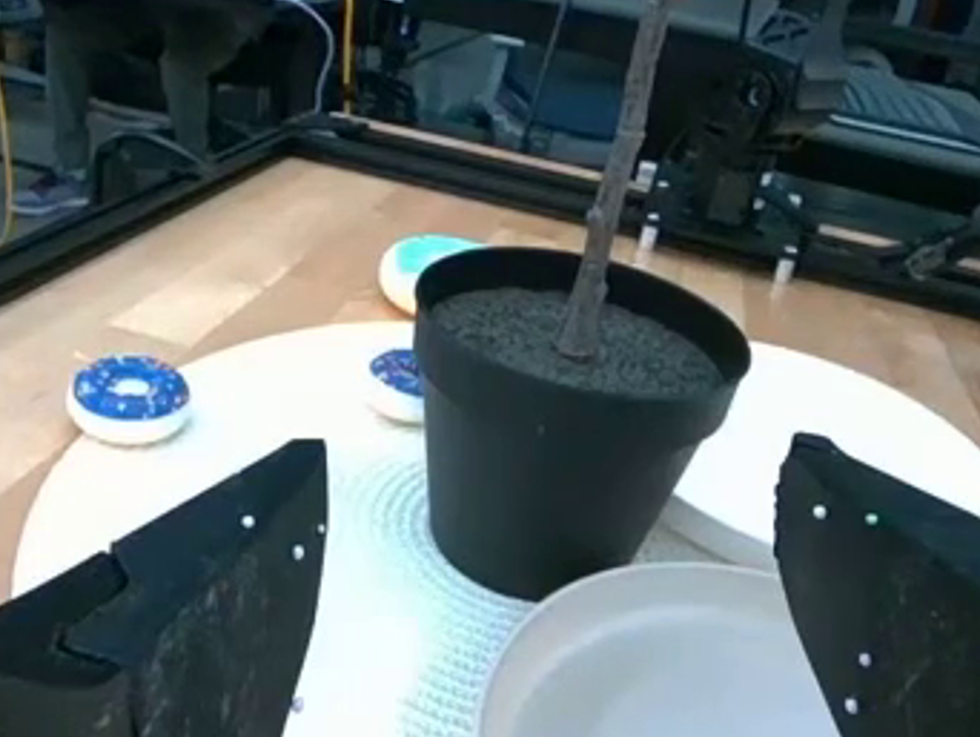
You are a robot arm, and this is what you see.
### To approach the blue-iced donut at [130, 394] from its side facing toward the gripper, should you come in from the left or right, in the camera's view?
right

### Gripper's leading side when heading for the blue-iced donut, camera view: right or left?
left

